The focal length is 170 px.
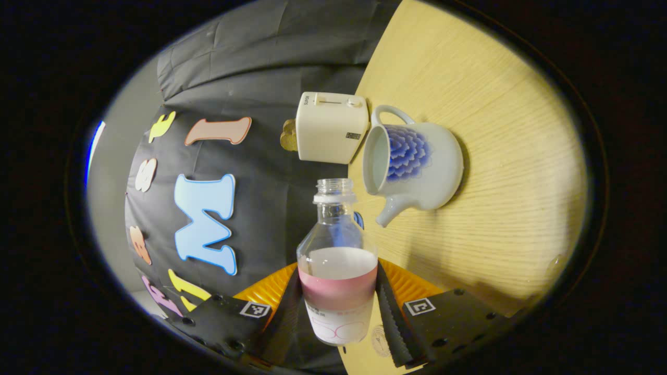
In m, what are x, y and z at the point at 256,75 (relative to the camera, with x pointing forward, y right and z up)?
(0.546, -0.374, 0.623)

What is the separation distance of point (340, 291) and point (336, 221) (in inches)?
2.26

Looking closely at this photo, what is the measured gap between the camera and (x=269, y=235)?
0.464 m

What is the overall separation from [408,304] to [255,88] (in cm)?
88.4

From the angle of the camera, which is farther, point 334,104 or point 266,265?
point 266,265

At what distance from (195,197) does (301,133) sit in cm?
47.6

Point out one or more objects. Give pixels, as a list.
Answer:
- open teapot [417,166]

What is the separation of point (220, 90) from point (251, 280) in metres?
1.030

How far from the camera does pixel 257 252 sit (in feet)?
1.466

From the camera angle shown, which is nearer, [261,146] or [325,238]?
[325,238]

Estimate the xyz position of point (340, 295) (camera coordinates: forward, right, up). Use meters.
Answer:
(0.093, 0.004, -0.082)

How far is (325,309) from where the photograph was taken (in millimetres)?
96

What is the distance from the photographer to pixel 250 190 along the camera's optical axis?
484 millimetres

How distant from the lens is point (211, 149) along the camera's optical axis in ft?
1.644

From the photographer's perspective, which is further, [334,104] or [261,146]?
[261,146]

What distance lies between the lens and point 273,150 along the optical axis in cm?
53.0

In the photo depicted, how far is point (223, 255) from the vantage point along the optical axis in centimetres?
42.4

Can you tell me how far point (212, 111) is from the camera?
54.5 centimetres
